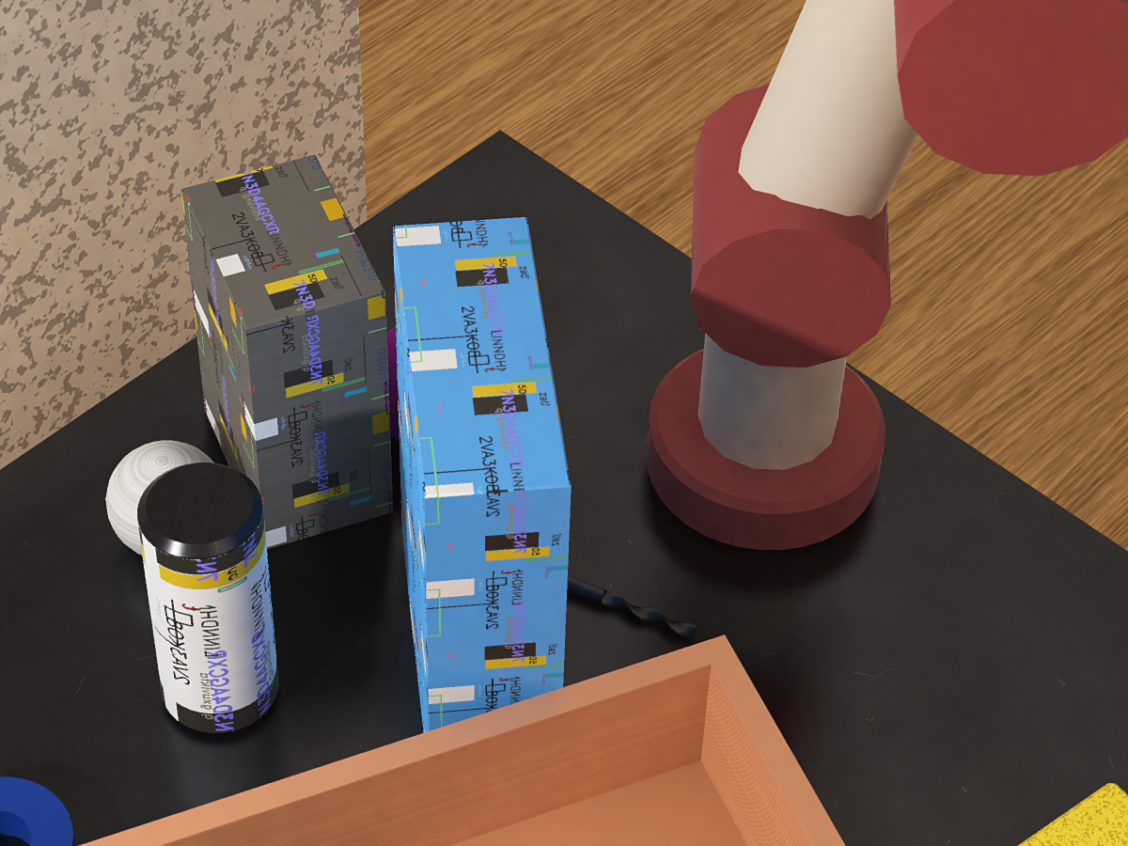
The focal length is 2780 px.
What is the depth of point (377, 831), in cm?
118.9
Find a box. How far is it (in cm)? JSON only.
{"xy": [479, 468], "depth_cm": 109.6}
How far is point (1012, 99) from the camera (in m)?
0.939
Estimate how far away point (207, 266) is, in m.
1.268
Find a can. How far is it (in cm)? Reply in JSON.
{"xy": [210, 596], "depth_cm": 118.2}
